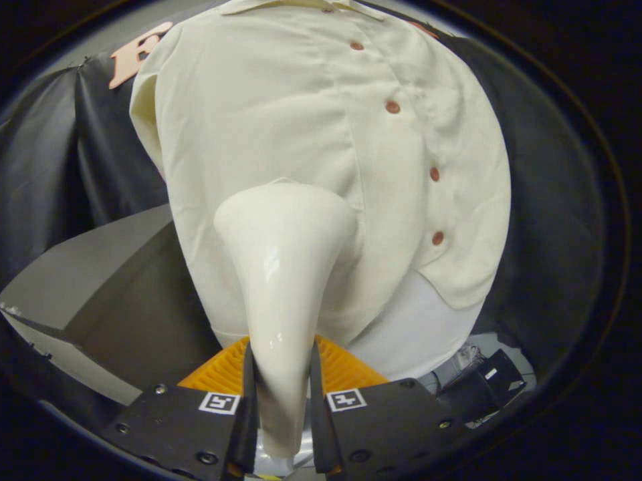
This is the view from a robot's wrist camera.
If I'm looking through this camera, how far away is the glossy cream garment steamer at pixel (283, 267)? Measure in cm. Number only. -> 11.7
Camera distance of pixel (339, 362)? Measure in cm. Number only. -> 10.0
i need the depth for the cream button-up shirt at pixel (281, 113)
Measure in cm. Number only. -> 13.7
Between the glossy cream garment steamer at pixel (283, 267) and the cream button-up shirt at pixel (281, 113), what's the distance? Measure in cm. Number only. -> 12.9
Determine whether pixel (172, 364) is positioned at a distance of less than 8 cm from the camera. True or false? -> False
